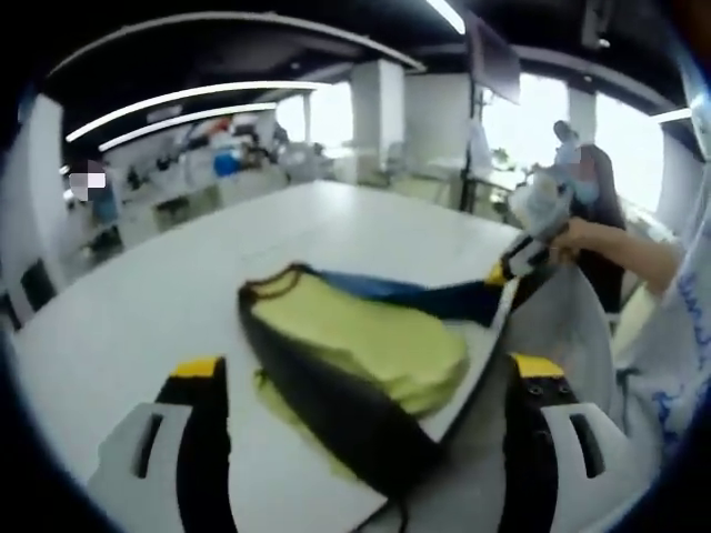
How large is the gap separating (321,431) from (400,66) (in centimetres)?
553.7

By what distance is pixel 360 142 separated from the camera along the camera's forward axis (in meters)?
4.468

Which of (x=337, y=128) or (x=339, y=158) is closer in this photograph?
(x=339, y=158)

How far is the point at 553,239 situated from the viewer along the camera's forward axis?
0.243 metres

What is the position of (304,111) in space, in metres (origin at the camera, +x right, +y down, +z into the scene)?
(-1.535, -3.866, 5.164)

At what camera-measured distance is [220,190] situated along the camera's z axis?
1.994 metres

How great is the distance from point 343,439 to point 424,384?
0.117 metres

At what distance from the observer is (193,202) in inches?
140.23

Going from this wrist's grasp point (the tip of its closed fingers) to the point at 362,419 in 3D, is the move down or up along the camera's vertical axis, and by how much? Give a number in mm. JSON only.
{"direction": "down", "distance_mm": 127}

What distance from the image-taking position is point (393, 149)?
4173 mm

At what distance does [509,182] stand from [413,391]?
96.3cm

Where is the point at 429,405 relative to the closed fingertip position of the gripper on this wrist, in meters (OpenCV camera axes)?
(0.081, 0.125, 0.114)

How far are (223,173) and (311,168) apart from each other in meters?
0.990

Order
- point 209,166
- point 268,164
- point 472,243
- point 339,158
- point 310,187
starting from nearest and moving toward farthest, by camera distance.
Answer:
1. point 472,243
2. point 310,187
3. point 209,166
4. point 268,164
5. point 339,158

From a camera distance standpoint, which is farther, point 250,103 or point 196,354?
point 250,103

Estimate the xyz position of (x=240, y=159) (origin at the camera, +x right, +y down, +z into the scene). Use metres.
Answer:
(-1.370, -1.118, 2.205)

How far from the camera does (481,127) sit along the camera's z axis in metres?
0.923

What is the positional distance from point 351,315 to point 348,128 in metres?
5.132

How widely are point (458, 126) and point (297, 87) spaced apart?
3739mm

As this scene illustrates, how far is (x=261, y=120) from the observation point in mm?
4749

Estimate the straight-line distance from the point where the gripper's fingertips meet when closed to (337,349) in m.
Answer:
0.208

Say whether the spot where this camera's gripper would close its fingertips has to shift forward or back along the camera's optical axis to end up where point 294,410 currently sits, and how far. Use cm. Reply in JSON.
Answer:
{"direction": "forward", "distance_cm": 10.8}

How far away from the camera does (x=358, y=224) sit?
30.25 inches

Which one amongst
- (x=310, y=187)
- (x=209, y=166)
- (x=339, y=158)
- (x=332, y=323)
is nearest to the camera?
(x=332, y=323)

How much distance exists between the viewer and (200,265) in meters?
0.549

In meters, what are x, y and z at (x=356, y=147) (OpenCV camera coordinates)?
(-0.165, -2.375, 4.591)
